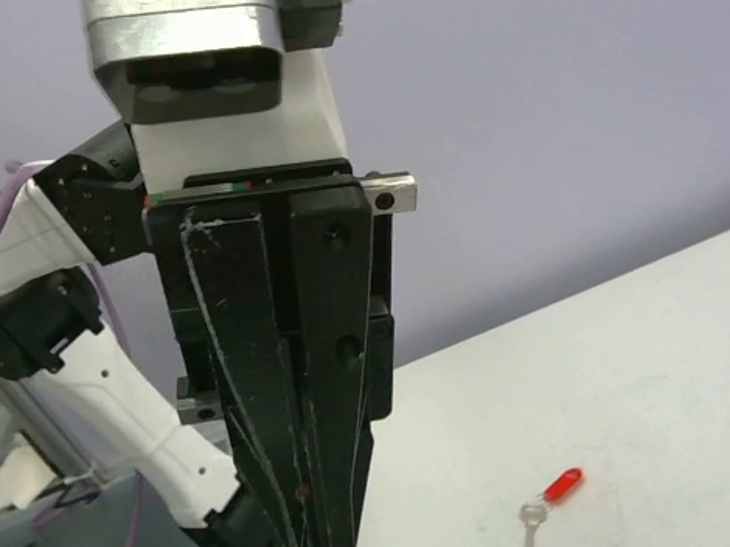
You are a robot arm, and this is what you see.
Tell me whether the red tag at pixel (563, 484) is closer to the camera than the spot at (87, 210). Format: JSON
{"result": false}
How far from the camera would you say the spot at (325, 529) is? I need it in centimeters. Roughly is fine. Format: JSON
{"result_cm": 15}
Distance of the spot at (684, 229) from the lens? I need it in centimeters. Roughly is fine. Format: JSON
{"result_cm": 88}
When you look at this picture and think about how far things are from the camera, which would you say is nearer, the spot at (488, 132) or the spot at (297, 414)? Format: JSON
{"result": "spot at (297, 414)"}
